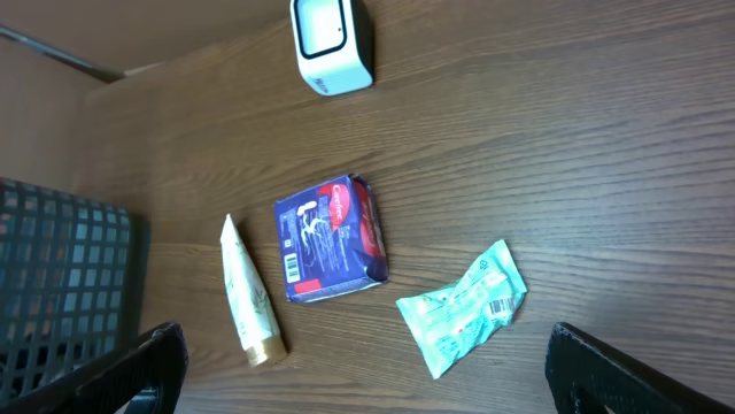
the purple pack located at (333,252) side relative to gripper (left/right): left
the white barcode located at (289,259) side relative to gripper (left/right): left
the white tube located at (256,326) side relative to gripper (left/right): left
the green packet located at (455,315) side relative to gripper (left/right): right
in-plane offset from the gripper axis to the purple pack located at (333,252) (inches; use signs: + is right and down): (-1, 6)
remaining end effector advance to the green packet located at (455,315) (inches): 9
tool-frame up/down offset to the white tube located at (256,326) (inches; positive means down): 11
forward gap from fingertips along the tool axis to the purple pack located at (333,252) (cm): 29
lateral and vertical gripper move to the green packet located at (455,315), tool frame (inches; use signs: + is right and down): (4, 7)
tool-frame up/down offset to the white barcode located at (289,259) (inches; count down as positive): 7
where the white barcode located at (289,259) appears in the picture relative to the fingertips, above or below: above
